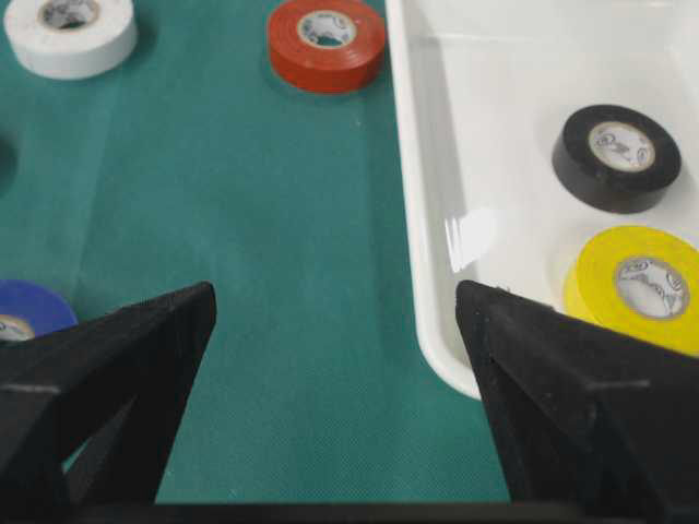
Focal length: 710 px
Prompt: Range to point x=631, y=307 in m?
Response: ~0.330 meters

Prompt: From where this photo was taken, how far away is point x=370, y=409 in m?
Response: ~0.313 meters

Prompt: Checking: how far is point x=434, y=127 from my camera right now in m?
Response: ~0.407 meters

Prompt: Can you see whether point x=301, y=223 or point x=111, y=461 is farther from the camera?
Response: Point x=301, y=223

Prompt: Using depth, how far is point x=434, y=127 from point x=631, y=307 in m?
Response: ~0.150 meters

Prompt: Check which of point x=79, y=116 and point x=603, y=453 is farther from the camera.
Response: Point x=79, y=116

